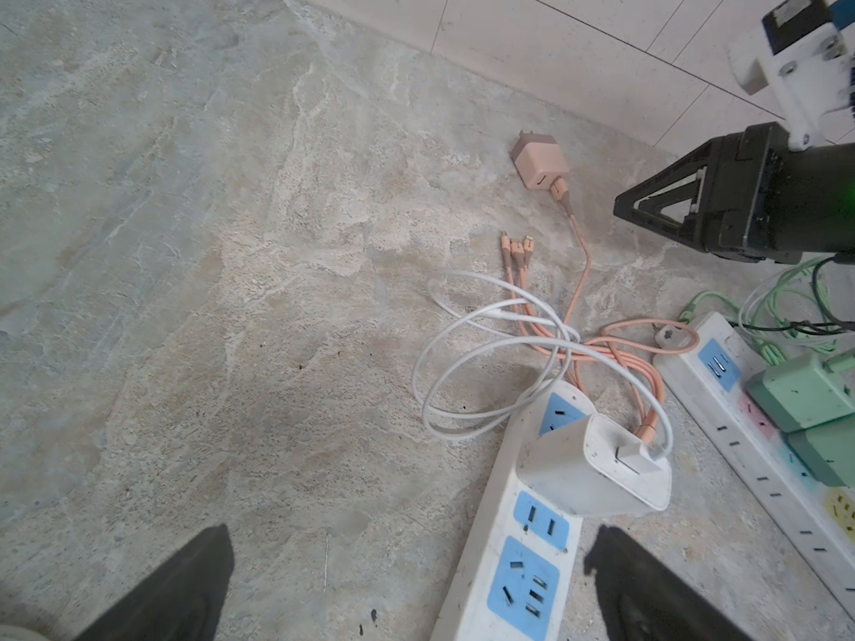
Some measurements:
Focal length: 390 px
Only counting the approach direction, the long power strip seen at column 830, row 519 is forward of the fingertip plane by one hundred twenty-seven millimetres.
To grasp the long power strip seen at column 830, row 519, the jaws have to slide right.
